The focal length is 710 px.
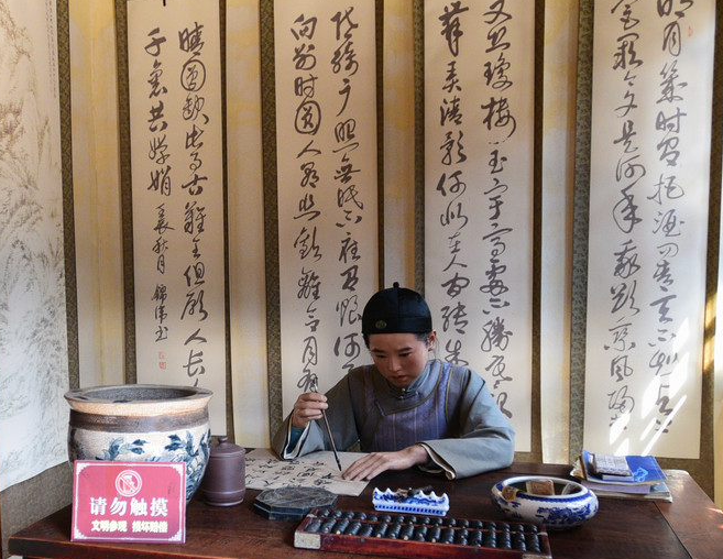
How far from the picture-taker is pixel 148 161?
354cm

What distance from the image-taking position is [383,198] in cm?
325

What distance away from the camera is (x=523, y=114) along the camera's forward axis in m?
3.08

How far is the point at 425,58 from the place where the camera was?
318 cm

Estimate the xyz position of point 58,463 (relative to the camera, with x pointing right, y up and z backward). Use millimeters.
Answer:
(-1388, -852, -3291)

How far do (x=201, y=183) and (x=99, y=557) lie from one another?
2.26 metres

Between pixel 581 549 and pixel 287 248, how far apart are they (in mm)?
2176

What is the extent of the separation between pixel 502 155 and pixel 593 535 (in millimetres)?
1906

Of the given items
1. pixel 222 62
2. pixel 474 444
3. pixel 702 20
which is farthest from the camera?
pixel 222 62

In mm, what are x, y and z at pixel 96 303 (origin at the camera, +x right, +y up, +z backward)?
(-1307, -124, -3586)

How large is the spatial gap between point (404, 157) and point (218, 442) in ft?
5.93

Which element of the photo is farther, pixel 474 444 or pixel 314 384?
pixel 314 384

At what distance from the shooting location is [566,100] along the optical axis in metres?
3.08

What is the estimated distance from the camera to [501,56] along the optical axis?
3102 millimetres

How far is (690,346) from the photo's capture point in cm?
294

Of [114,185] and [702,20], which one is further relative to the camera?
[114,185]

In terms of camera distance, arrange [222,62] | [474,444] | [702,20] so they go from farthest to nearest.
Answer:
[222,62] > [702,20] > [474,444]

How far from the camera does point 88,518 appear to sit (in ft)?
5.01

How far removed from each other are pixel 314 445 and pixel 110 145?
6.90ft

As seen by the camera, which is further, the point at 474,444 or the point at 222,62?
the point at 222,62

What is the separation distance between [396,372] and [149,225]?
1.68m

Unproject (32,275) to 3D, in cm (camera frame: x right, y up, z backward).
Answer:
(-141, 1, -314)

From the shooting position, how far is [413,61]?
324cm
